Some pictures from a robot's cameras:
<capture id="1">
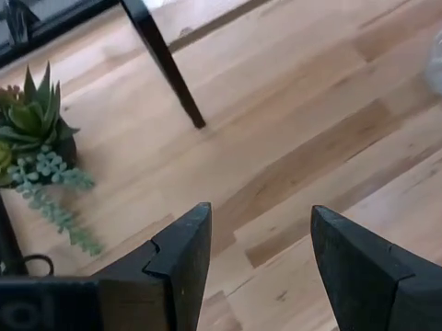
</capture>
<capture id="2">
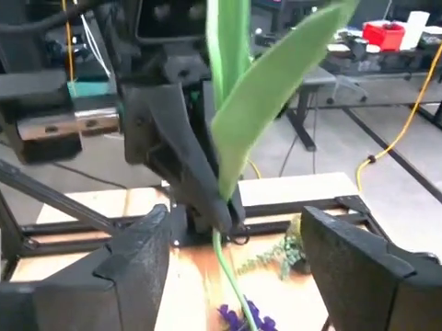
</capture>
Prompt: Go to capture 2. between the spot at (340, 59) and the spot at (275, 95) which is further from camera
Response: The spot at (340, 59) is the more distant one.

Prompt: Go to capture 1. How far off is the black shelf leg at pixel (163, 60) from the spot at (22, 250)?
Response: 0.280 m

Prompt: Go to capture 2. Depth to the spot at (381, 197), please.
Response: Maybe 2.044 m.

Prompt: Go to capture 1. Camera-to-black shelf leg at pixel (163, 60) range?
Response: Roughly 0.232 m.

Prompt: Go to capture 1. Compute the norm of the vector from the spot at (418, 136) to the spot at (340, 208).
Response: About 0.124 m, straight-line.

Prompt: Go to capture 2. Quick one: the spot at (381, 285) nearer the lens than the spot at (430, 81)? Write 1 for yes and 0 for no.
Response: 1

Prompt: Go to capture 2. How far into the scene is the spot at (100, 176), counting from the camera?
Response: It's about 2.094 m away.

